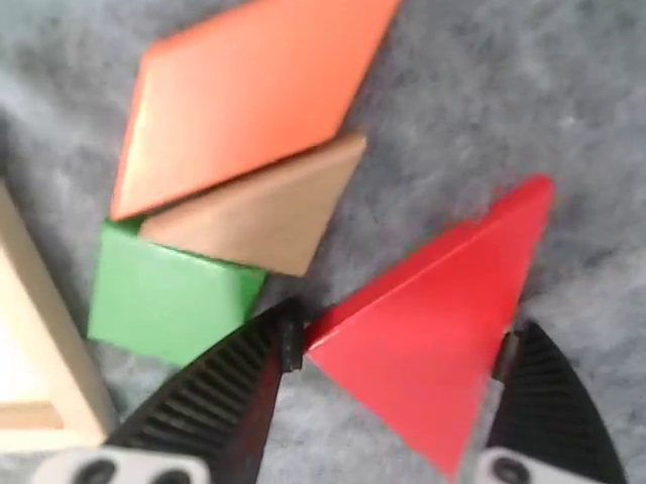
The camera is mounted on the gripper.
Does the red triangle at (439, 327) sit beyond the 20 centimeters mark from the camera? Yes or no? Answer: no
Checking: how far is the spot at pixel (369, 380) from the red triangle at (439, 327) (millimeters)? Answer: 22 millimeters
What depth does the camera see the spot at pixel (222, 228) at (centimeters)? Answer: 9.4 centimeters
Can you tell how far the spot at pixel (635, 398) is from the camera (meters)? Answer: 0.127 meters
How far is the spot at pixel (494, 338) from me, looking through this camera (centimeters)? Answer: 10.7 centimeters
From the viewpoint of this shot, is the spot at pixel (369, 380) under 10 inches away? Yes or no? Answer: yes
